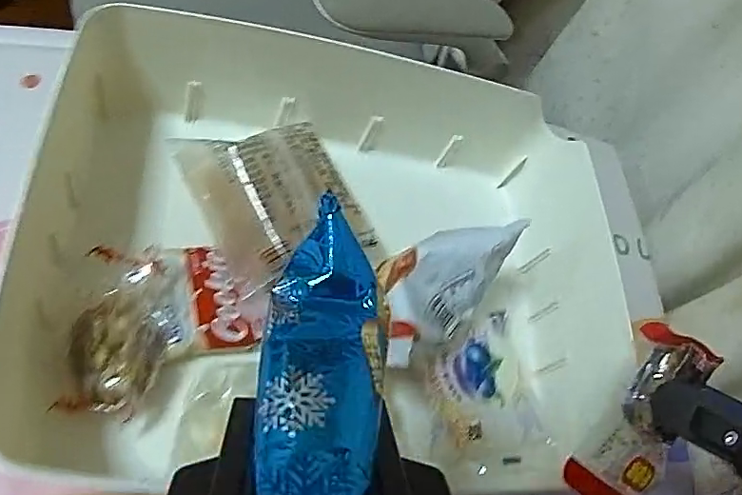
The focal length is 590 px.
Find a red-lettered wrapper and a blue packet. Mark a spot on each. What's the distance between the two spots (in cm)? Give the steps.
Red-lettered wrapper: at (615, 478), depth: about 20.2 cm
Blue packet: at (325, 340), depth: about 10.0 cm
Offset across the image: about 14.2 cm
Depth offset = 20.2 - 10.0 = 10.2 cm
Distance = sqrt(offset across the image^2 + depth offset^2) = sqrt(14.2^2 + 10.2^2) = 17.5 cm
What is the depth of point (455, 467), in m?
0.287
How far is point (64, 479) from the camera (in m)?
0.189
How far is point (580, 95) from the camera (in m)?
0.560
